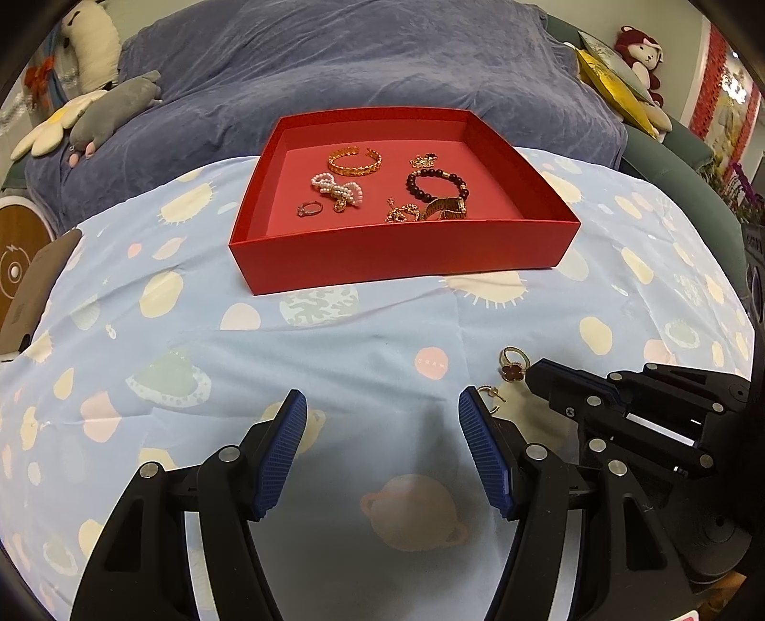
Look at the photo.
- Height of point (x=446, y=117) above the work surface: 1.5 inches
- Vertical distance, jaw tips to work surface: 1.0 inches
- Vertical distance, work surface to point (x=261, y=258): 1.2 inches
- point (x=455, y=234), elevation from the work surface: 1.5 inches
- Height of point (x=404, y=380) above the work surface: 0.0 inches
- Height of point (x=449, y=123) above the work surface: 1.1 inches
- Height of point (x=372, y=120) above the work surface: 1.2 inches
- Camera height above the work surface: 6.0 inches
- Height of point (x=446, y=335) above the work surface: 0.0 inches
